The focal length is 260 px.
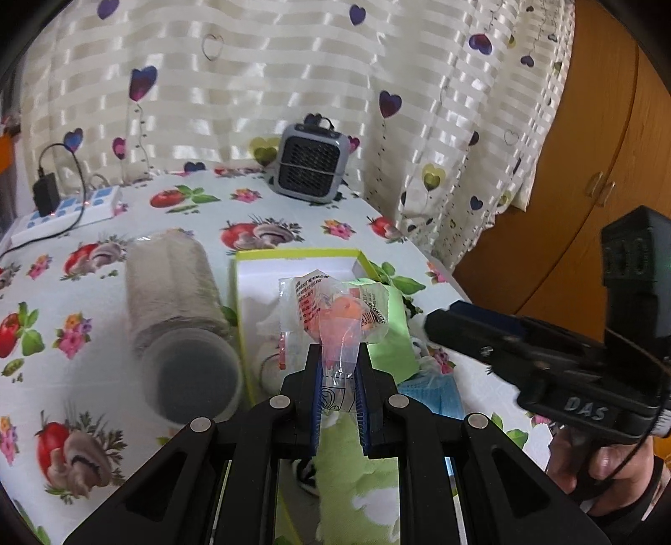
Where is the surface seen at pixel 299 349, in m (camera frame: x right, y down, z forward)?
(-0.015, 0.028, 0.109)

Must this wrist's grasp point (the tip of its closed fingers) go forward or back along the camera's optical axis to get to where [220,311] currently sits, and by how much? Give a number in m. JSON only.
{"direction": "forward", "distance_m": 0.055}

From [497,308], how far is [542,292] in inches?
8.14

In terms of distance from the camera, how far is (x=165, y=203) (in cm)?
34.6

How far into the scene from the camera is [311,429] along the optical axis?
70mm

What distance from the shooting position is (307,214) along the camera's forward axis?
0.418m

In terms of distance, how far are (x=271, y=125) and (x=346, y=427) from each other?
0.526 metres

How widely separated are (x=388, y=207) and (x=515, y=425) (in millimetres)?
536

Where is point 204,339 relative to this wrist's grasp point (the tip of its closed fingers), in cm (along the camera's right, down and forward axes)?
(-8.5, 0.1, 2.0)

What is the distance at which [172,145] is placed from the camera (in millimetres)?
368

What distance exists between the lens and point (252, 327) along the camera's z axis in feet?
0.759

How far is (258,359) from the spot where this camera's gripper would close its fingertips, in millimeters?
70

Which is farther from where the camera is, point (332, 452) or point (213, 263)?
point (213, 263)

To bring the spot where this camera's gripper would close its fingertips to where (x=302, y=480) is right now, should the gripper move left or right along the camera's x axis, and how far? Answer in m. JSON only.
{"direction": "left", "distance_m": 0.020}

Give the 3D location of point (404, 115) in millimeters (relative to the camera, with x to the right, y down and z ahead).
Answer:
(148, -359, 450)

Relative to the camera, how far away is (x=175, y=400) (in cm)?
12.0

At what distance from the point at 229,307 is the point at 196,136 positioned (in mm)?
369

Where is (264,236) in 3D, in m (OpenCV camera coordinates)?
(-0.096, -0.067, 0.342)

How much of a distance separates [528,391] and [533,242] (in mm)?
926

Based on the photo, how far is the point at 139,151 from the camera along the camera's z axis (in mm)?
338

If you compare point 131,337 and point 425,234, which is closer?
point 131,337

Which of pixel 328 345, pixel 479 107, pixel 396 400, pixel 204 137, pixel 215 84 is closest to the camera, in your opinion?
pixel 396 400

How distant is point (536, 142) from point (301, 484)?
0.996m

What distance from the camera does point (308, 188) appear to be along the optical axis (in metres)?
0.424

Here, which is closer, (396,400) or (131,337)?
(396,400)

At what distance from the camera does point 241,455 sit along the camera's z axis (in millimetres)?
51

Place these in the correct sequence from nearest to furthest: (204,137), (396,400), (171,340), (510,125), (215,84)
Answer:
(396,400)
(171,340)
(215,84)
(204,137)
(510,125)
